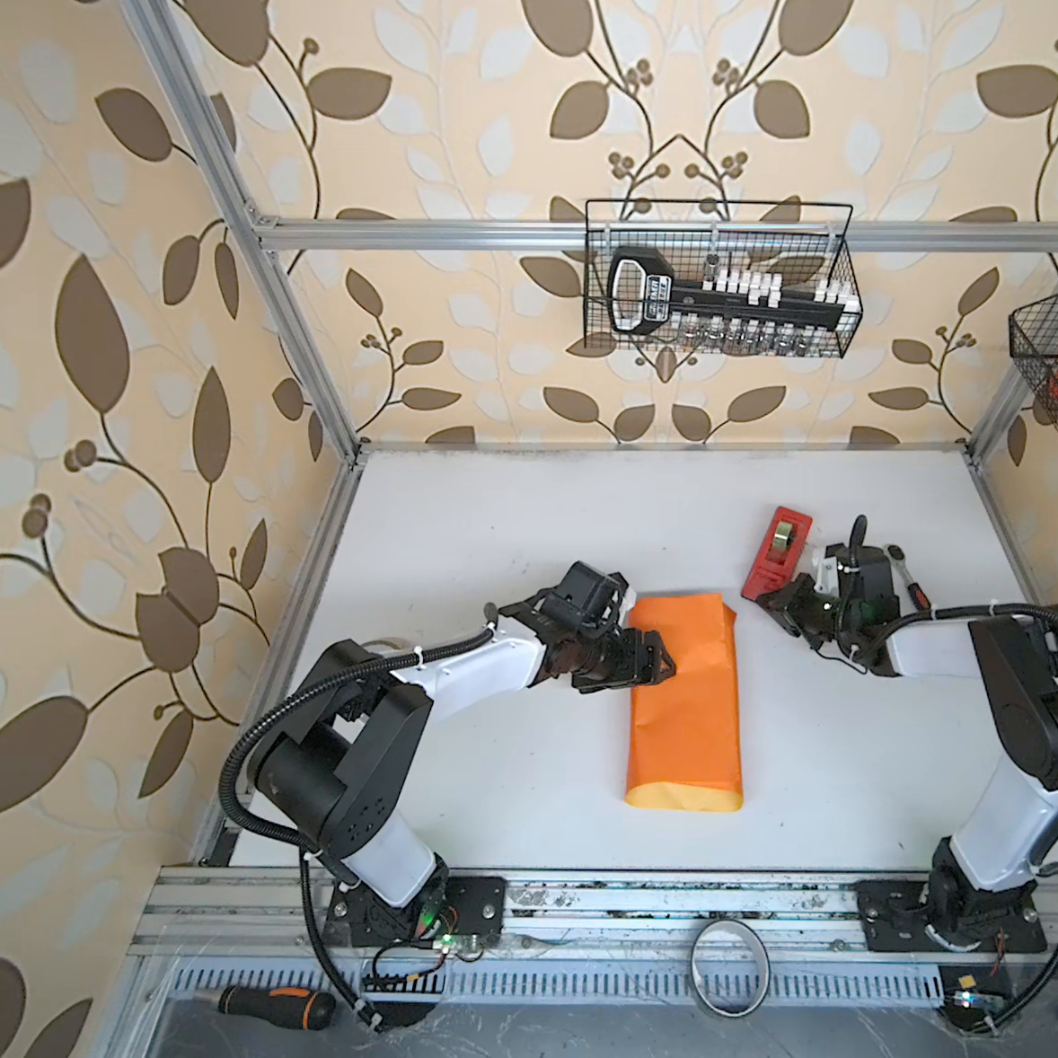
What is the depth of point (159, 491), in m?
0.78
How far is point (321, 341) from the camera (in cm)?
109.5
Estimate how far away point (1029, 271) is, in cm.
99.0
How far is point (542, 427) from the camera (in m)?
1.23
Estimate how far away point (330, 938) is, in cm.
73.5
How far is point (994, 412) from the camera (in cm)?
117.6
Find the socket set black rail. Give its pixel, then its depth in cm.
(644, 296), 85.8 cm
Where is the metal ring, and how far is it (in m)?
(765, 947), 0.742 m
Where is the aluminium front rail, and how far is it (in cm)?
(610, 938), 74.2 cm
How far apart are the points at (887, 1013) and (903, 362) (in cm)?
91.0
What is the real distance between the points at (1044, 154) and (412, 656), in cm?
98.2
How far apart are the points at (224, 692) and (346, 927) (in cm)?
34.3
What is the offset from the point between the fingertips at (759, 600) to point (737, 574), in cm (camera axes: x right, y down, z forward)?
-2.1, -3.3, 6.4
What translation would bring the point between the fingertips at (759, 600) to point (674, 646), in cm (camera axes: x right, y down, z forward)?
-13.3, 5.0, -9.1
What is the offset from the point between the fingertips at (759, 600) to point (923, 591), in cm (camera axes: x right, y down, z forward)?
26.0, -1.0, 3.2
